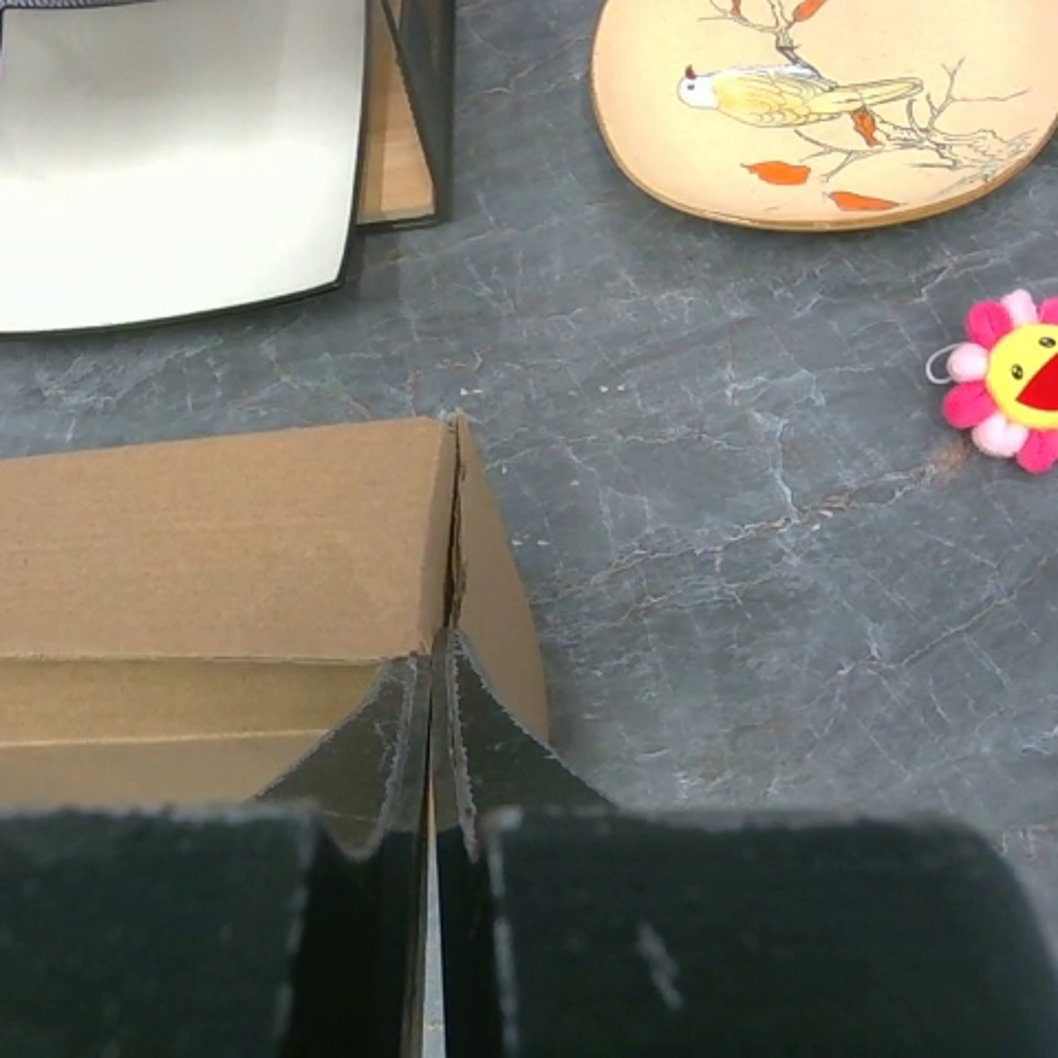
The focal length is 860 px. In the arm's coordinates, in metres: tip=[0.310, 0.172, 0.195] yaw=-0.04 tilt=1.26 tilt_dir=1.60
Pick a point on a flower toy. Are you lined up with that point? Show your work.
Flower toy: at (1045, 375)
Where the gripper would land if lowered straight down: (435, 651)
Error right in the image ≈ 0.190 m
Error up in the image ≈ 0.132 m
Image right, in the arm's axes = (cos(yaw), sin(yaw)) = (cos(-0.04), sin(-0.04)) = (0.999, -0.040)
Image up, in the arm's axes = (-sin(yaw), cos(yaw)) = (0.040, 0.999)
Move = error right × image right + error up × image up = 0.190 × (0.999, -0.040) + 0.132 × (0.040, 0.999) = (0.195, 0.124) m
New position = tip + move = (0.310, 0.172) + (0.195, 0.124) = (0.505, 0.296) m
Distance to move = √(0.195² + 0.124²) = 0.231 m
Lined up (within 0.02 m)? 0.231 ≥ 0.02, so no
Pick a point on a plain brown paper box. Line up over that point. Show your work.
Plain brown paper box: at (113, 627)
Where the gripper would land if lowered straight down: (435, 651)
Error right in the image ≈ -0.052 m
Error up in the image ≈ 0.003 m
Image right, in the arm's axes = (cos(yaw), sin(yaw)) = (cos(-0.04), sin(-0.04)) = (0.999, -0.040)
Image up, in the arm's axes = (-sin(yaw), cos(yaw)) = (0.040, 0.999)
Move = error right × image right + error up × image up = -0.052 × (0.999, -0.040) + 0.003 × (0.040, 0.999) = (-0.052, 0.005) m
New position = tip + move = (0.310, 0.172) + (-0.052, 0.005) = (0.258, 0.177) m
Distance to move = √((-0.052)² + 0.005²) = 0.052 m
Lined up before moving (within 0.02 m)? 0.052 ≥ 0.02, so no
